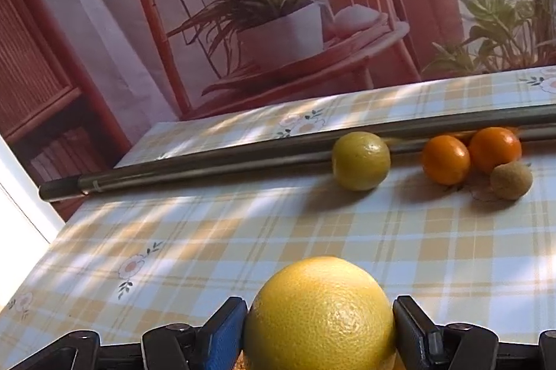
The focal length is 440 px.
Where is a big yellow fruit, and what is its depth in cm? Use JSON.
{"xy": [318, 346], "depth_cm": 11.6}
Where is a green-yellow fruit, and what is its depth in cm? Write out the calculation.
Pixel: (361, 156)
Edge pixels: (361, 132), (361, 191)
Size in the image = 191 − 132 = 59 px
Real size ≈ 4.6 cm
Depth = focal length × real size ÷ size in the image = 440 × 4.6 ÷ 59 = 34.3 cm
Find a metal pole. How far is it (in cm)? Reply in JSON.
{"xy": [414, 130], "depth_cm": 35.3}
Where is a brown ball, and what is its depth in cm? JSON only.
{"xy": [512, 181], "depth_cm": 28.1}
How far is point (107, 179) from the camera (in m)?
0.527
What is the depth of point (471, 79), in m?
0.450
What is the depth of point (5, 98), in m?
0.596
